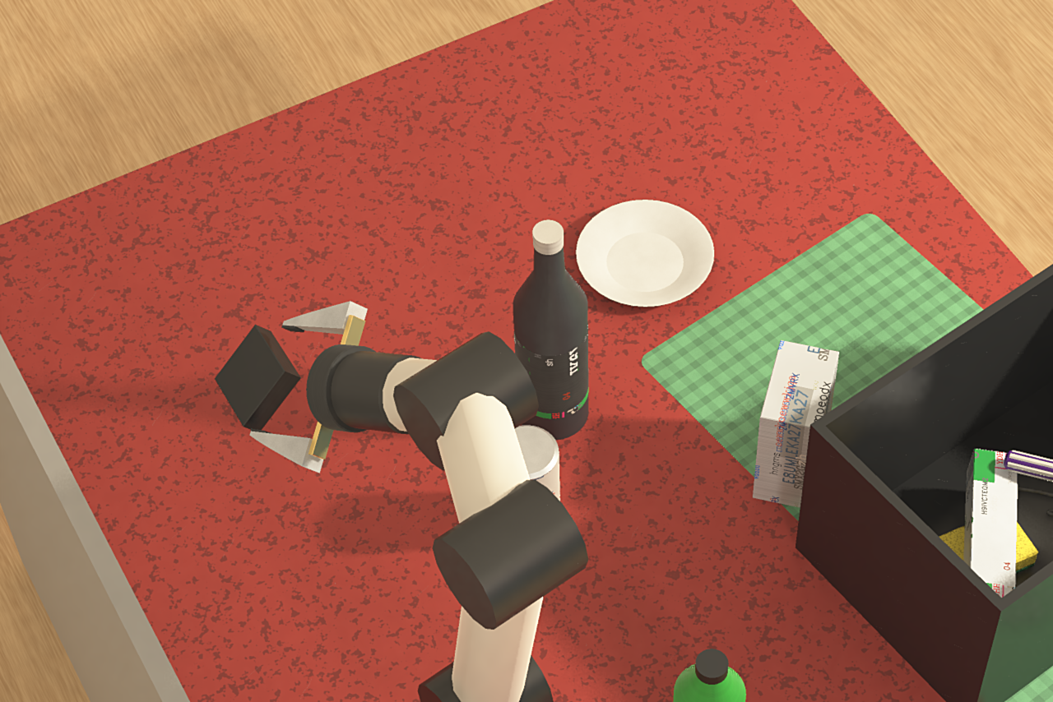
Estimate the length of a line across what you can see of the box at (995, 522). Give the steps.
True size ≈ 5.1 cm
Edges: (965, 522), (1016, 523)
Size in pixels = √((1016 − 965)² + (523 − 522)²) = 51 px
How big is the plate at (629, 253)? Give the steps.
True size ≈ 15.3 cm
Edges: (577, 253), (713, 253)
Size in pixels = 713 − 577 = 136 px
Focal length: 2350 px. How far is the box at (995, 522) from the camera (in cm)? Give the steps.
Distance from the camera = focal length × true size ÷ size in pixels = 2350 × 5.1 ÷ 51 = 235.0 cm
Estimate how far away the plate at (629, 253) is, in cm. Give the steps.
Distance from the camera = focal length × true size ÷ size in pixels = 2350 × 15.3 ÷ 136 = 264.4 cm
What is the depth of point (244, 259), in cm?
266.4
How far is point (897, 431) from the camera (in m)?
2.355
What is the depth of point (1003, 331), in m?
2.357
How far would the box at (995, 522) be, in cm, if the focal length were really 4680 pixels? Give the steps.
Distance from the camera = focal length × true size ÷ size in pixels = 4680 × 5.1 ÷ 51 = 468.0 cm
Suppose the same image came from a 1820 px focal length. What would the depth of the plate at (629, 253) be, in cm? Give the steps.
Distance from the camera = focal length × true size ÷ size in pixels = 1820 × 15.3 ÷ 136 = 204.8 cm
